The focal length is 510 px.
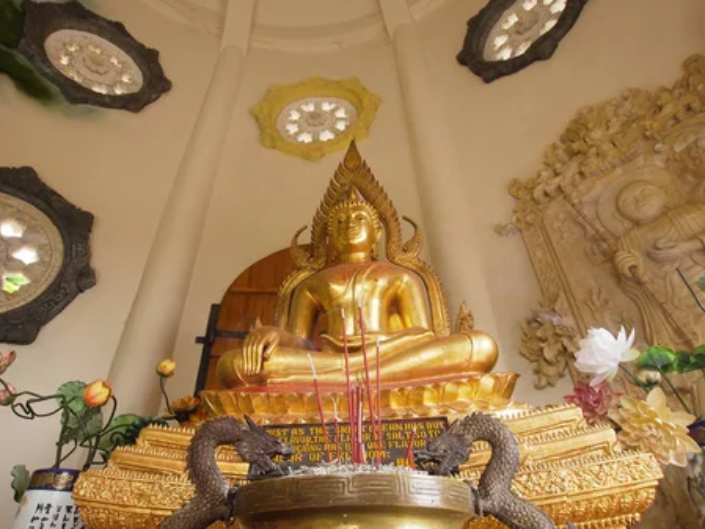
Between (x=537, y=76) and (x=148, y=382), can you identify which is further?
(x=537, y=76)

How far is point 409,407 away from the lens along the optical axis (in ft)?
5.91

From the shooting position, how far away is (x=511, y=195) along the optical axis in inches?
149

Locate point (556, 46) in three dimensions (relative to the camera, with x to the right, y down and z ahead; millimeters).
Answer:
(1737, -1857, 4322)

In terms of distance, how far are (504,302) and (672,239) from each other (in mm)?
1044

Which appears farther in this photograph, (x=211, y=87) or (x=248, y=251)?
(x=211, y=87)

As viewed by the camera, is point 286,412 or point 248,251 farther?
point 248,251

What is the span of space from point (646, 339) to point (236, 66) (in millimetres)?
4605

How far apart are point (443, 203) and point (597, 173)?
42.9 inches

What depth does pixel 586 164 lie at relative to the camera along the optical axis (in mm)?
3295

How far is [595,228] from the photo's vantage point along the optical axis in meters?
3.12

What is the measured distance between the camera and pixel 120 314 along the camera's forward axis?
11.4 feet

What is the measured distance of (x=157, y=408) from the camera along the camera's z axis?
3.24 meters

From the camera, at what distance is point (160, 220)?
13.2 feet

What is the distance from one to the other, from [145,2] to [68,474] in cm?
569

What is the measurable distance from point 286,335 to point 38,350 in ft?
6.01

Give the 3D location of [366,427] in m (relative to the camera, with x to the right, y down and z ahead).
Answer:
(0.04, 0.48, 1.49)

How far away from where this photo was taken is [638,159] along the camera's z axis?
123 inches

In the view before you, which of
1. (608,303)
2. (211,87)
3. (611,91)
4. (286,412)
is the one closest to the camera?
(286,412)

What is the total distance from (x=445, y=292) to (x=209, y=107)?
296 centimetres

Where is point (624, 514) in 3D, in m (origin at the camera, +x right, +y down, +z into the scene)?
(0.68, 0.62, 1.27)

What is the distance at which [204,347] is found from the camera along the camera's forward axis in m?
3.30

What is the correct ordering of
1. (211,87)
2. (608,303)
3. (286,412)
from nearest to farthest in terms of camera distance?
(286,412) → (608,303) → (211,87)
